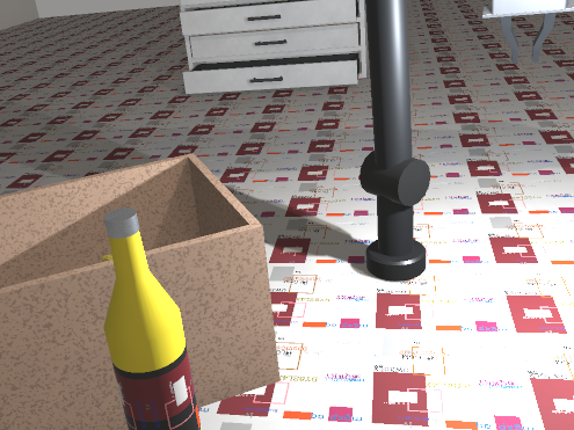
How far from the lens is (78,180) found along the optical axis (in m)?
0.91

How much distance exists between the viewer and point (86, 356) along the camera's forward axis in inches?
27.10

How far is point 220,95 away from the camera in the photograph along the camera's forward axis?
7.209 ft

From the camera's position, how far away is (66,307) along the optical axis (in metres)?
0.66

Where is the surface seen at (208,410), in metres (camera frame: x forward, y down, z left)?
(0.768, 0.238, 0.096)

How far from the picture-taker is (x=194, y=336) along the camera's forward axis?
0.73 m

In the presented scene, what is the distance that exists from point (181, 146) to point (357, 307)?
36.39 inches

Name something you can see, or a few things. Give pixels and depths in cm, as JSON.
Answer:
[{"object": "bottle", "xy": [151, 362], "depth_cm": 60.2}]

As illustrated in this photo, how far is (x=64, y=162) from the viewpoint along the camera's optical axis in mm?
1682

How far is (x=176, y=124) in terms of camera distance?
75.55 inches

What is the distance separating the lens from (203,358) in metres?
0.75

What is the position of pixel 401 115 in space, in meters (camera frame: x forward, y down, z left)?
(0.907, -0.141, -0.161)
